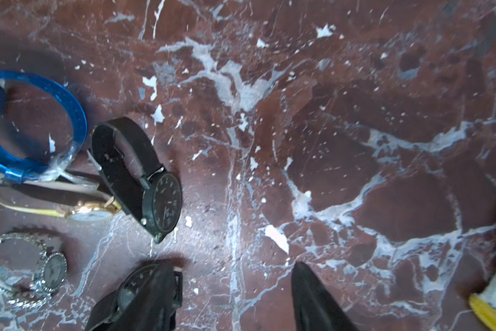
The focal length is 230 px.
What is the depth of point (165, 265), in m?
0.089
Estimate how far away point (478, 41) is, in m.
0.189
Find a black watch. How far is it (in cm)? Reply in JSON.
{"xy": [149, 199], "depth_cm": 15.7}
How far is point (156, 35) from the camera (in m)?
0.177
